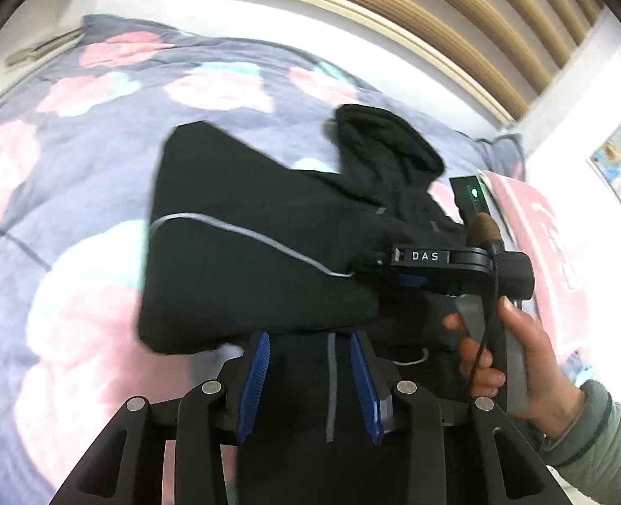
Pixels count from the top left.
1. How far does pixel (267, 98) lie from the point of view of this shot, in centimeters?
50.6 cm
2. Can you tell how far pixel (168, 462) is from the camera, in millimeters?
137 mm
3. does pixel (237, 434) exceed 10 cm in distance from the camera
no
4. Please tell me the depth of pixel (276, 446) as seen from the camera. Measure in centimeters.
17.7 cm
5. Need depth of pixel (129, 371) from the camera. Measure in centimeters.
17.1 cm
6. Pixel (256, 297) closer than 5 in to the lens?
no
